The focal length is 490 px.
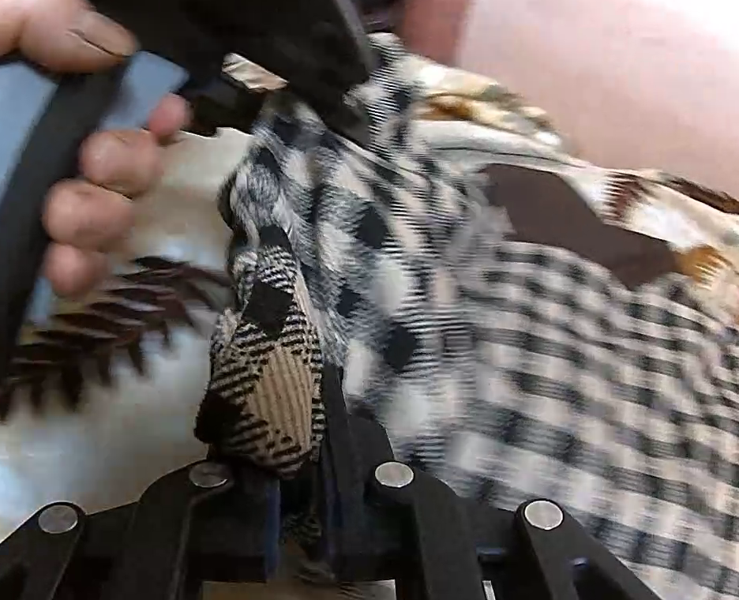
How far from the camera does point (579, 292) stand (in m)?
0.28

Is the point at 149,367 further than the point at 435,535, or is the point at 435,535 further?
the point at 149,367

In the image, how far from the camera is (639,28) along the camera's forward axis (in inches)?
18.69

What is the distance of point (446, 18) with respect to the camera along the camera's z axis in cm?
52.2

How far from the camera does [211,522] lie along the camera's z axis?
0.07 m

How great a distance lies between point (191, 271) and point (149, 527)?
214mm

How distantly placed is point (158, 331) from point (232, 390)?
16.1 cm

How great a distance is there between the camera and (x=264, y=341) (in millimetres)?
93

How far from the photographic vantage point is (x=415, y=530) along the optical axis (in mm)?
69

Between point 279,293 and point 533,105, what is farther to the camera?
point 533,105

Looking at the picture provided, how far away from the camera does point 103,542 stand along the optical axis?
0.203 ft

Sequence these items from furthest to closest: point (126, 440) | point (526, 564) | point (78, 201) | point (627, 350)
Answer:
1. point (627, 350)
2. point (126, 440)
3. point (78, 201)
4. point (526, 564)

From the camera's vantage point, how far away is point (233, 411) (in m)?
0.09

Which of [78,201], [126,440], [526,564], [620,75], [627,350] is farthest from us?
[620,75]

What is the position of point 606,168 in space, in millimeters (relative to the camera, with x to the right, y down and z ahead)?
(299, -152, 535)

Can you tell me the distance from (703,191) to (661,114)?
0.11 metres

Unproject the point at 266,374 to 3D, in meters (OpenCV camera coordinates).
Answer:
(-0.019, 0.014, 0.090)

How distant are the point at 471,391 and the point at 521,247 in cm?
13.1

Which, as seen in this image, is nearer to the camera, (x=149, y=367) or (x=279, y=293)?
(x=279, y=293)

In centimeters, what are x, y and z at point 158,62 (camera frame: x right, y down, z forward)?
(-5.3, -6.1, 10.6)

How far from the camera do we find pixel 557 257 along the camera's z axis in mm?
295

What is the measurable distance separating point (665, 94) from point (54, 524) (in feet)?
2.15
